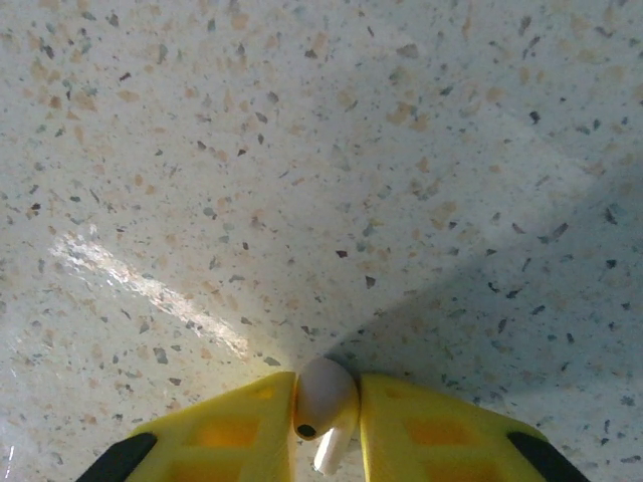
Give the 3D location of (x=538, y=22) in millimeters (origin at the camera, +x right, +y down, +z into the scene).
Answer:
(37, -38, 66)

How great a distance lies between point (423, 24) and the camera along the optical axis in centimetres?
6.9

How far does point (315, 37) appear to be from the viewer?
0.071 meters

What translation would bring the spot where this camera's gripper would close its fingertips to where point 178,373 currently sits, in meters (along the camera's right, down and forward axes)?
(-0.038, -0.003, 0.005)

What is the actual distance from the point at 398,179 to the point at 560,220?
0.032 m

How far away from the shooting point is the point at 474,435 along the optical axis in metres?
0.063

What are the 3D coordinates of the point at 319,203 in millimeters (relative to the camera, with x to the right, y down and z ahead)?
(-1, -9, 81)

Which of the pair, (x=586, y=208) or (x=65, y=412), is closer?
(x=586, y=208)

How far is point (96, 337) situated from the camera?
98 mm

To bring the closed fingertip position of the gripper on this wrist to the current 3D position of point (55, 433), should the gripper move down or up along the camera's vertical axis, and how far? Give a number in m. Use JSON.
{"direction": "down", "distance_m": 0.019}

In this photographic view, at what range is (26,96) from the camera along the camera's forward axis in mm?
82

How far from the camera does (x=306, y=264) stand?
8.5 centimetres

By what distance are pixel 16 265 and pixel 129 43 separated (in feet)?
0.199

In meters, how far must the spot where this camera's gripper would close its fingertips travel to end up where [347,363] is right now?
0.009

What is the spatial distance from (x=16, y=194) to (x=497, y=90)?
105 mm

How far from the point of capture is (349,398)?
0.278 ft

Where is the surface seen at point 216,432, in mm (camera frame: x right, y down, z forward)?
(-19, 34, 71)

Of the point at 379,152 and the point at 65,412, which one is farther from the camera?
the point at 65,412

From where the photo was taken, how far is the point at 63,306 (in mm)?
97

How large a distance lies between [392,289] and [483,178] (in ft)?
0.095

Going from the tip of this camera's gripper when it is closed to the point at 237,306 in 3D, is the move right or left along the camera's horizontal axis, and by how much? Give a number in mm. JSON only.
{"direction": "left", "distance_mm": 21}

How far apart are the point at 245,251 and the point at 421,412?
47 mm

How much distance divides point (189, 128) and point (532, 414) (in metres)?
0.098

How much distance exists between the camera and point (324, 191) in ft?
0.261
